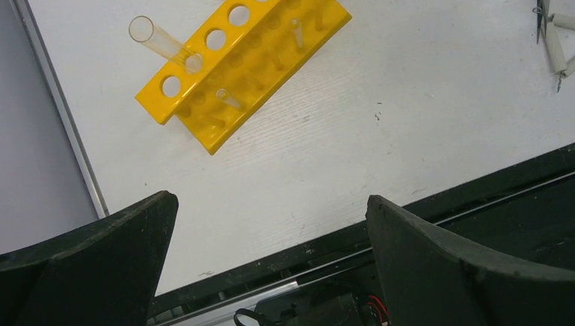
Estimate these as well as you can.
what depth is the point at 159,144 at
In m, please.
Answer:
~0.416 m
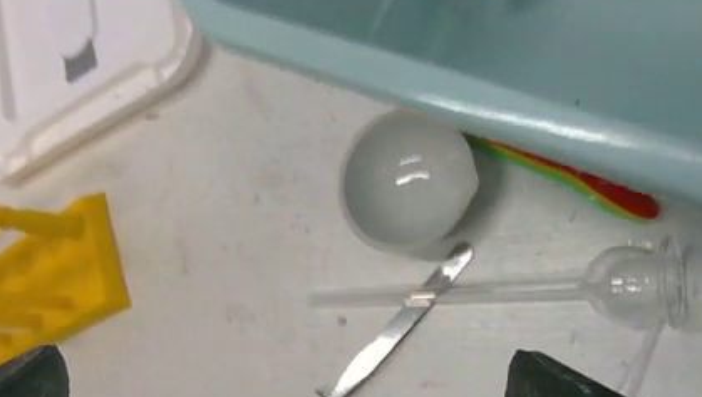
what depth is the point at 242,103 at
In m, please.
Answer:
~0.415 m
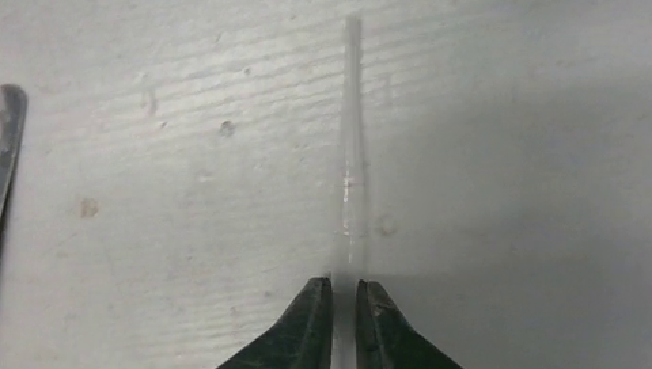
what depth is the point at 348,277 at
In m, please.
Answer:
~0.149 m
